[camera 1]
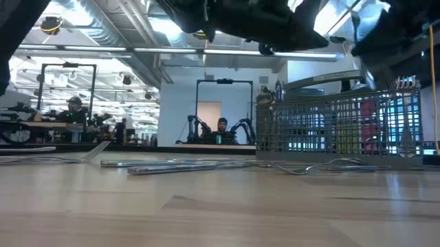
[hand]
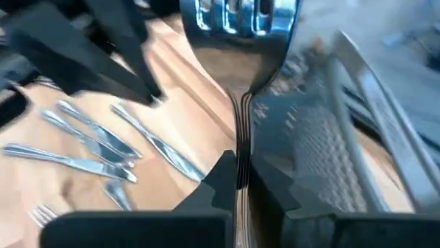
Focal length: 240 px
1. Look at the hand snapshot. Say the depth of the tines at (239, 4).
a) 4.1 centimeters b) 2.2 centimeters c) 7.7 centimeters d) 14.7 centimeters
c) 7.7 centimeters
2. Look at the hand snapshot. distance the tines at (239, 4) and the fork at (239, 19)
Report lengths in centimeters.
0.5 centimeters.
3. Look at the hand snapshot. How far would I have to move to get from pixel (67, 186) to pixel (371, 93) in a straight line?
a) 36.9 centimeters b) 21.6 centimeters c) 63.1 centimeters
a) 36.9 centimeters
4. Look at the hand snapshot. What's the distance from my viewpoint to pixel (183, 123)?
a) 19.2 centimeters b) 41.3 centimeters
b) 41.3 centimeters
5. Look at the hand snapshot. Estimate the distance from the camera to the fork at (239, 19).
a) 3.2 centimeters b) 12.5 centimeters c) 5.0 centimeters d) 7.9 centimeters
d) 7.9 centimeters
